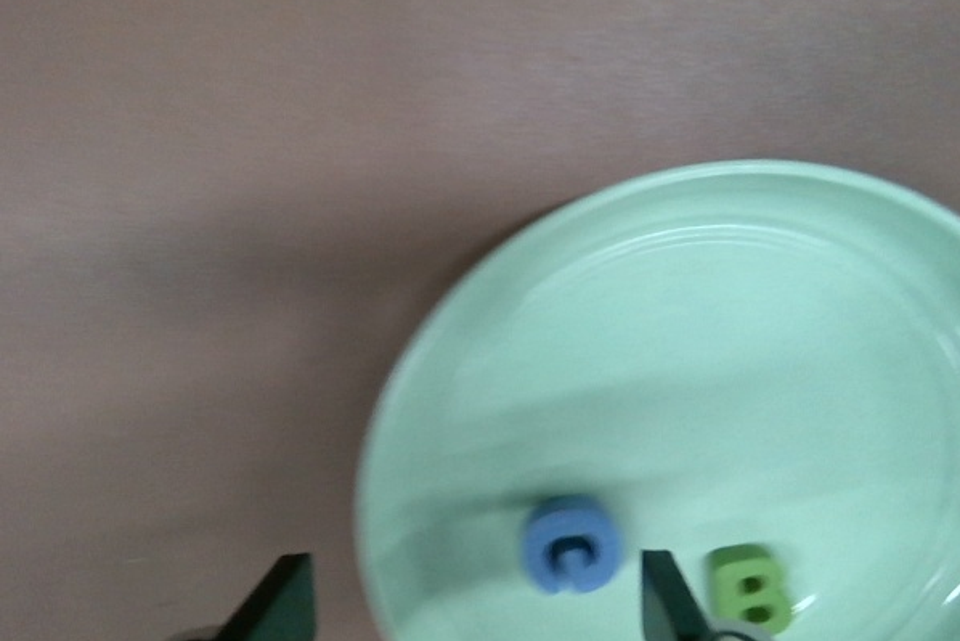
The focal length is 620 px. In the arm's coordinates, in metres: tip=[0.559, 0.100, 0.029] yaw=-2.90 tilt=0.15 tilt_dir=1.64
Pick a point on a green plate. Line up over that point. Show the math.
Green plate: pixel (803, 323)
Going straight down, the gripper lands at: (483, 510)
Error right in the picture ≈ 0.094 m
Error up in the picture ≈ 0.058 m
Picture right, in the arm's axes = (cos(yaw), sin(yaw)) = (cos(-2.90), sin(-2.90)) = (-0.971, -0.239)
Picture up, in the arm's axes = (-sin(yaw), cos(yaw)) = (0.239, -0.971)
Move = error right × picture right + error up × picture up = 0.094 × (-0.971, -0.239) + 0.058 × (0.239, -0.971) = (-0.077, -0.079) m
New position = tip + move = (0.559, 0.100) + (-0.077, -0.079) = (0.482, 0.021) m
Length of the move = √((-0.077)² + (-0.079)²) = 0.110 m
Already lined up (within 0.02 m)? 0.110 ≥ 0.02, so no
